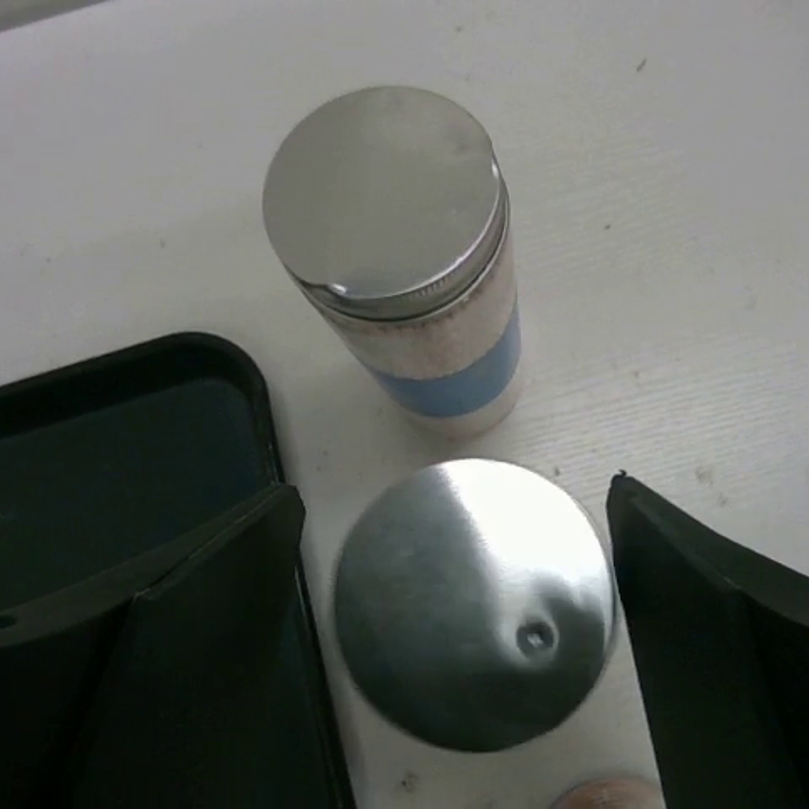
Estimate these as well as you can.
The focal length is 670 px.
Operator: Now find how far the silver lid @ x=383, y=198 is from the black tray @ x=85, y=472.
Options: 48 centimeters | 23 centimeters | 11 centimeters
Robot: 23 centimeters
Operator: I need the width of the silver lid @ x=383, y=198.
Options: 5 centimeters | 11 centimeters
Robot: 5 centimeters
